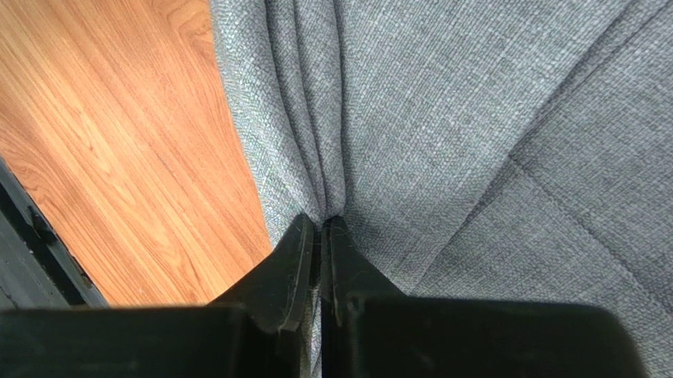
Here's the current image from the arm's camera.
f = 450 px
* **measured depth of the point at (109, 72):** 186 mm
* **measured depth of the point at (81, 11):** 181 mm
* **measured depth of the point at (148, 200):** 205 mm
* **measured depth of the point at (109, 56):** 182 mm
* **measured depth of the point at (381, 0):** 116 mm
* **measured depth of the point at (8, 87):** 229 mm
